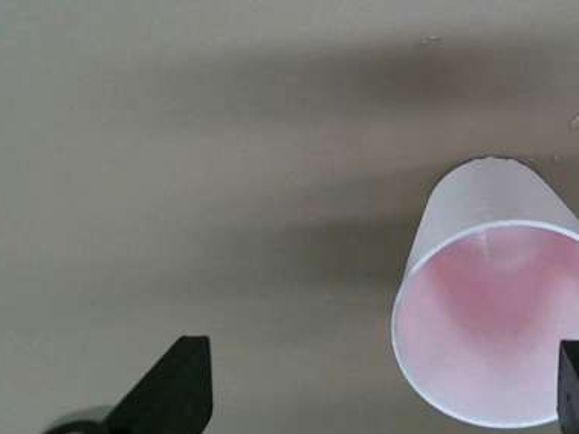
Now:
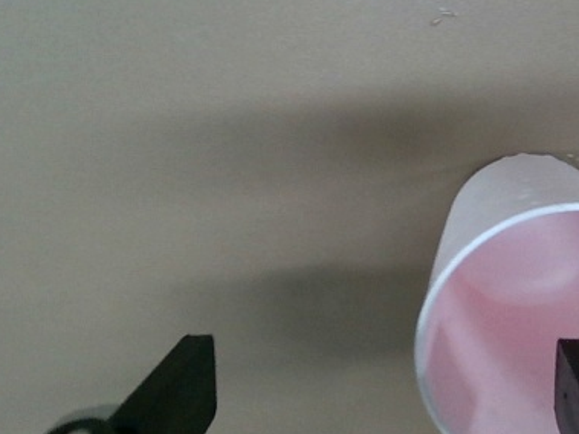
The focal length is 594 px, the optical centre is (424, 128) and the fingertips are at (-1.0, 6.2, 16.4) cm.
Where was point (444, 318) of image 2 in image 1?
[417, 295]
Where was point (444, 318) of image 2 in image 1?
[417, 295]
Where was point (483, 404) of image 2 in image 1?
[444, 362]
